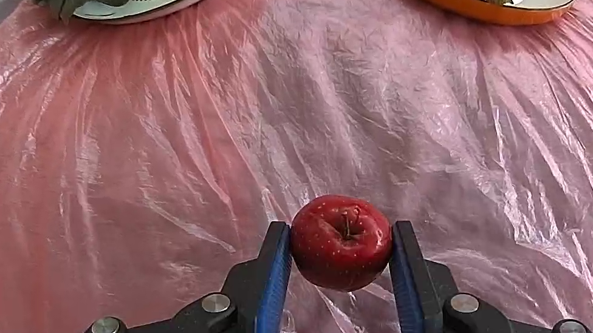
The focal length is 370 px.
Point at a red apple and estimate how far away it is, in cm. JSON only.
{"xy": [339, 235], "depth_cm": 10.4}
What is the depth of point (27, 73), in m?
0.16
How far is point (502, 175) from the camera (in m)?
0.16
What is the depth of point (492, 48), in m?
0.20
